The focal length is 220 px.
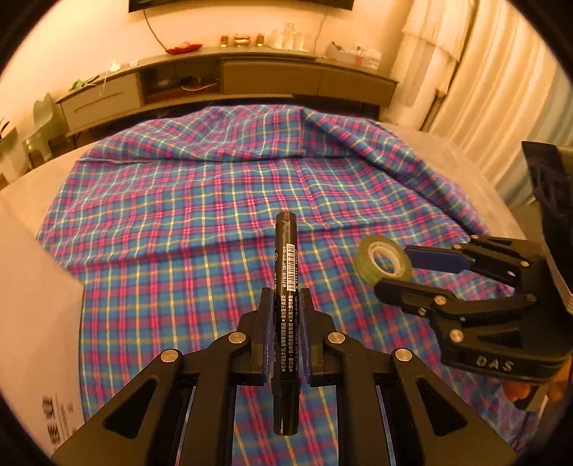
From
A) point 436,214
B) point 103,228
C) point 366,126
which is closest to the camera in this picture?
point 103,228

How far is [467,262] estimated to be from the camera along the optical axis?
0.119 metres

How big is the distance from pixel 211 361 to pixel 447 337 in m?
0.100

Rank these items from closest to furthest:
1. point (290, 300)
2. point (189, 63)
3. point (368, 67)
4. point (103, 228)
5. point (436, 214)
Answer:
point (290, 300)
point (103, 228)
point (436, 214)
point (189, 63)
point (368, 67)

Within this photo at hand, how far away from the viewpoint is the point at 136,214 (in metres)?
0.178

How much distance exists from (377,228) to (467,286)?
0.129m

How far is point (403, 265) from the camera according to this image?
151mm

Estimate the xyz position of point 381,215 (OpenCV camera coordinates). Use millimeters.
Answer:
(102, -23, 213)

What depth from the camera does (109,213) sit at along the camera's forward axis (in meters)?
0.173

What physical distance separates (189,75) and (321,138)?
4.642ft

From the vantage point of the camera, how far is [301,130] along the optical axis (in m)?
0.228

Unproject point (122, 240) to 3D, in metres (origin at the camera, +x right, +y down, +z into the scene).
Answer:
(-0.142, 0.002, 0.158)

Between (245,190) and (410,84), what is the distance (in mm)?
1624

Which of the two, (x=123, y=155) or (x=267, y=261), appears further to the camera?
(x=123, y=155)

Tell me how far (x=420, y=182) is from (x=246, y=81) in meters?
1.153

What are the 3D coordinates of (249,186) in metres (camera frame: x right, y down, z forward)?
(-0.033, -0.050, 0.211)

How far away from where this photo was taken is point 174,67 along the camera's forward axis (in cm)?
99.2

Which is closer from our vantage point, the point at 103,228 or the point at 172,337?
the point at 172,337

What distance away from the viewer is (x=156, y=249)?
156mm

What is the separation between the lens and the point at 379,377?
0.204 ft

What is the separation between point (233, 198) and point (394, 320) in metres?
0.177

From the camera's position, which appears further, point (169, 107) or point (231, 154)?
point (169, 107)

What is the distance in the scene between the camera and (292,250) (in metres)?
0.130
